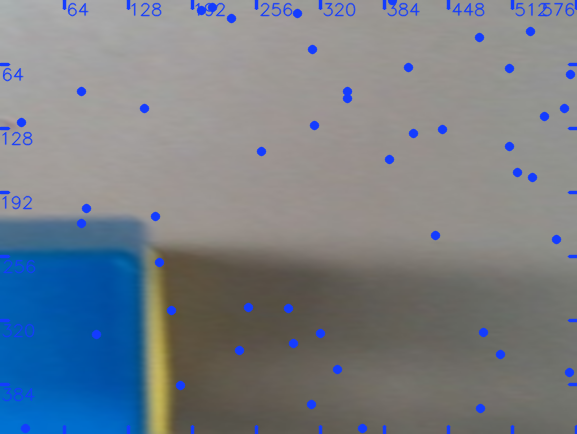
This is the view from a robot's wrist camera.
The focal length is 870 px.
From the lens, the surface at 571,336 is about 30.8 cm away.
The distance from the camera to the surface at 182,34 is 27.9 cm.
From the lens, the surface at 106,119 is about 28.0 cm away.
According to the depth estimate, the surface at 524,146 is 29.8 cm from the camera.
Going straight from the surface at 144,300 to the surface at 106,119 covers 15.1 cm.
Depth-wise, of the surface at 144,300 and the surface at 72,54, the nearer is the surface at 144,300.
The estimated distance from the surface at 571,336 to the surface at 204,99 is 14.7 cm.
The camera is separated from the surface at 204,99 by 28.3 cm.
